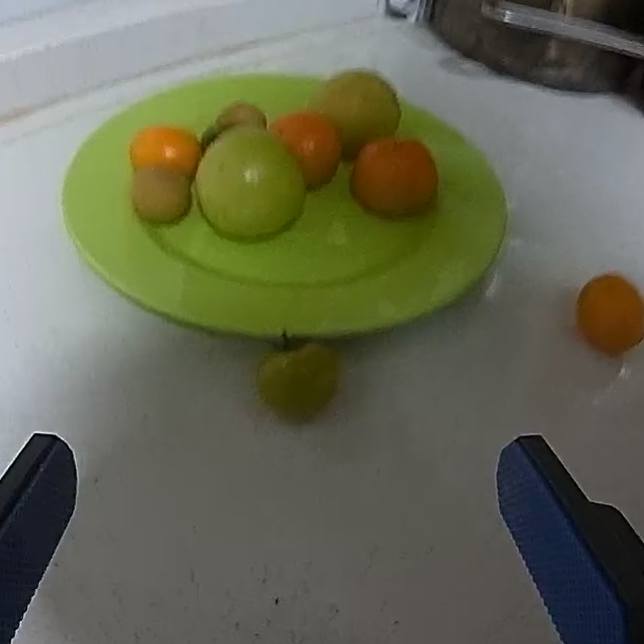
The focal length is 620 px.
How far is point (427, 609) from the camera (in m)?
0.17
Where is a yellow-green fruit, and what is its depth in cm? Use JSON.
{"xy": [356, 101], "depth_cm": 31.6}
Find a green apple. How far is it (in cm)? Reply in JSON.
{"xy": [246, 182], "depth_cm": 26.3}
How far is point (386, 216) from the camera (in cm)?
30.5
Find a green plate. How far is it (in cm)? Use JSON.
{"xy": [340, 272], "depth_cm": 27.5}
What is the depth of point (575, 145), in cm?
39.4
